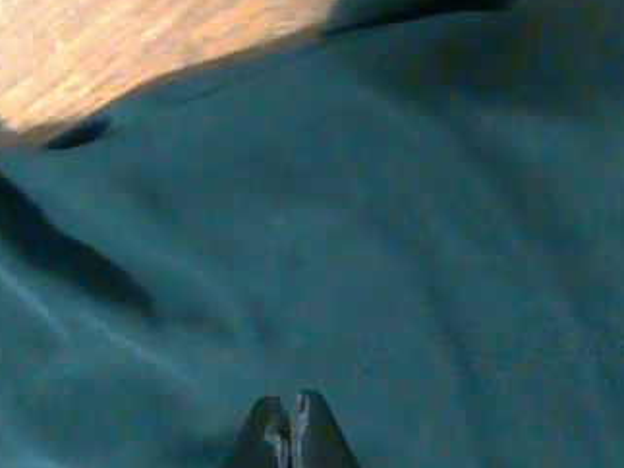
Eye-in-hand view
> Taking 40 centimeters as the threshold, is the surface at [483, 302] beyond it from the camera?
no
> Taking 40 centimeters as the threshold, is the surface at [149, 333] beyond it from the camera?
no
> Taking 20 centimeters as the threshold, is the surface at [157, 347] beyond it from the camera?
yes
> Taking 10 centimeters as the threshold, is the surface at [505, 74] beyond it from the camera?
yes
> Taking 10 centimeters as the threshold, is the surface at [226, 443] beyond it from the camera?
yes
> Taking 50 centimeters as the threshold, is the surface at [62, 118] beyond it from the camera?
no
